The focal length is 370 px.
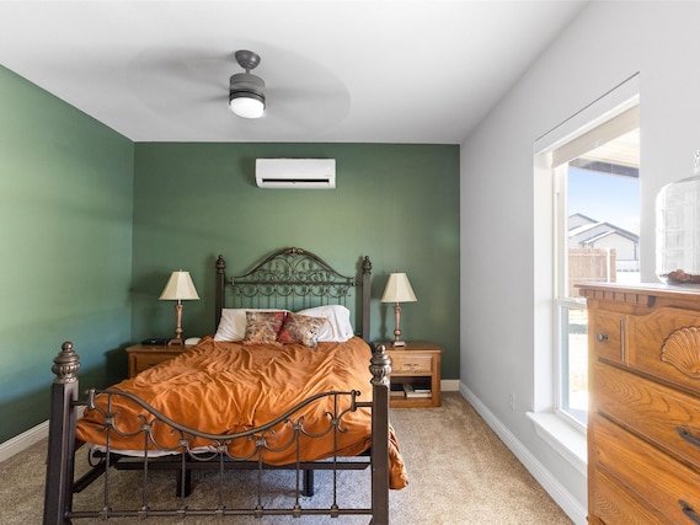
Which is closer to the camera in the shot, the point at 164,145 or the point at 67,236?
the point at 67,236

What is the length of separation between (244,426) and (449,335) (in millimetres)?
2690

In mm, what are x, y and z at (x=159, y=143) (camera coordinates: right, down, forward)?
(-2037, -1275, 3959)

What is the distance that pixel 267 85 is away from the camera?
2.71 metres

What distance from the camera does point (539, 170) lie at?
2.36 meters

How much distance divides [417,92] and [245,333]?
2519mm

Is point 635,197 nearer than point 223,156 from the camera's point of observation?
Yes

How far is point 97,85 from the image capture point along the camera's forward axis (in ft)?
9.02

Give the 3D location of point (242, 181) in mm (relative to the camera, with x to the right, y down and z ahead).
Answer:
(-1146, -870, 3960)

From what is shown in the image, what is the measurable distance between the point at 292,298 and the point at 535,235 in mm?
2435

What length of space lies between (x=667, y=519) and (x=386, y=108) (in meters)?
2.96

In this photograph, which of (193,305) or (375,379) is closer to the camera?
(375,379)

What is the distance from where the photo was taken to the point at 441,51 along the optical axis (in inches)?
88.3

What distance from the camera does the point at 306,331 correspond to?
329cm

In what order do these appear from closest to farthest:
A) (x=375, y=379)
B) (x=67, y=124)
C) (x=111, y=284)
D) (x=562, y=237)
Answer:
(x=375, y=379) < (x=562, y=237) < (x=67, y=124) < (x=111, y=284)

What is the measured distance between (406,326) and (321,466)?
2.32 metres

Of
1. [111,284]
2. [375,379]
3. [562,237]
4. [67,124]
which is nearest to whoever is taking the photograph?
[375,379]

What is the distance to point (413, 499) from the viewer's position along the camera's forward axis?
6.81ft

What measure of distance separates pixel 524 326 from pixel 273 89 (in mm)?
2488

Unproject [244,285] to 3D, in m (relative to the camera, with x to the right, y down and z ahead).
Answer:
(-1.12, 0.25, 3.92)

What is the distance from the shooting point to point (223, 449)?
5.62ft

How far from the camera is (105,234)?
3.55 metres

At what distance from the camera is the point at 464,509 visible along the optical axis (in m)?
1.99
